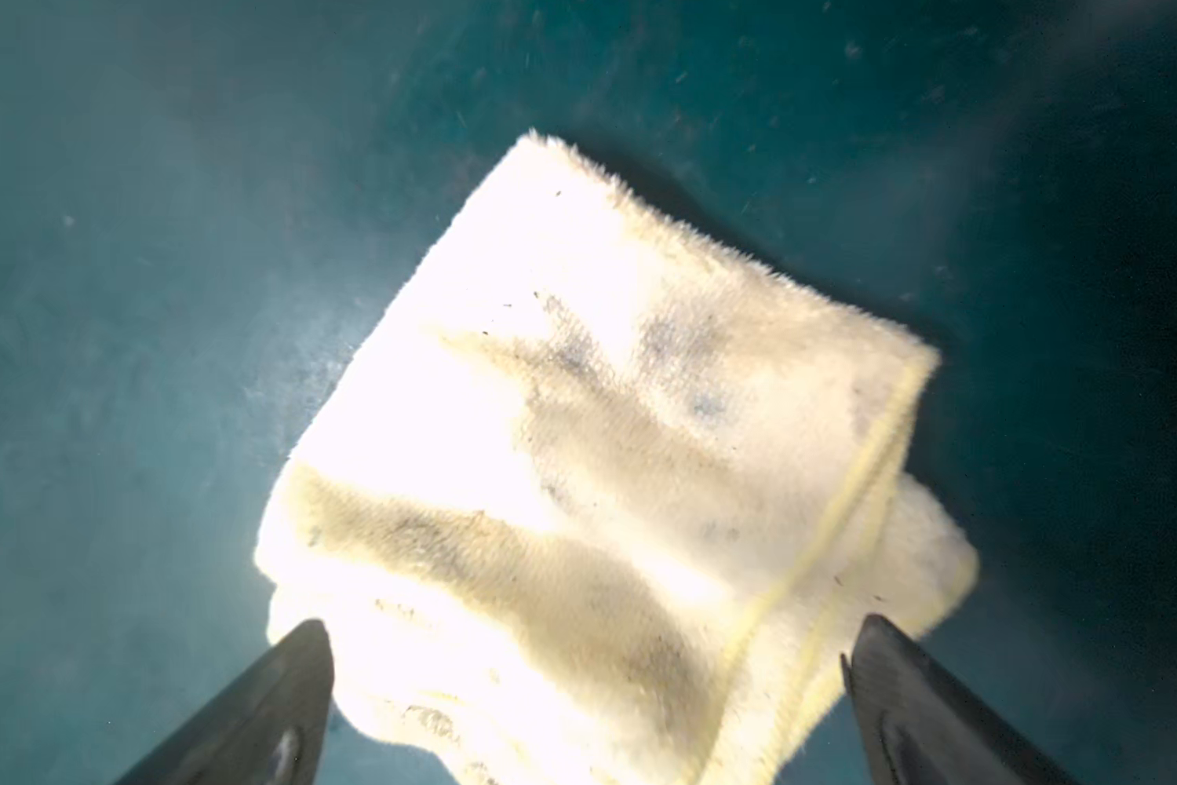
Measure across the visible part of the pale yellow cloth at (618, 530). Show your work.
Physical size ≈ 16.9 cm
Opposite edges: (445, 765), (801, 283)
Size in the image = √((801 − 445)² + (765 − 283)²) = 599 px
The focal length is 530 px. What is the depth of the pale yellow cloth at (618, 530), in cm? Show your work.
Distance = focal length × physical size / size in the image = 530 × 16.9 / 599 = 15.0 cm
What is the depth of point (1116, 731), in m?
0.138
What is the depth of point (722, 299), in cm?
14.9
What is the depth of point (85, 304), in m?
0.185
